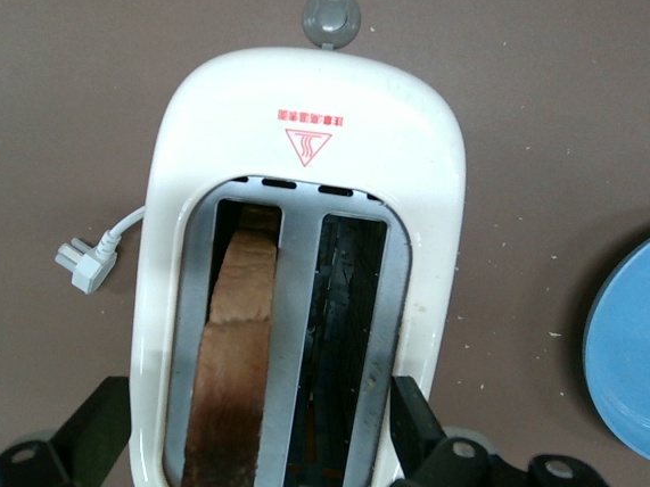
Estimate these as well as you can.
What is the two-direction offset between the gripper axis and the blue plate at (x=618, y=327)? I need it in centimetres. right 25.6, then down 3.3
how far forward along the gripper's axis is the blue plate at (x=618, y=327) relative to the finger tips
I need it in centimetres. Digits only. 16.1
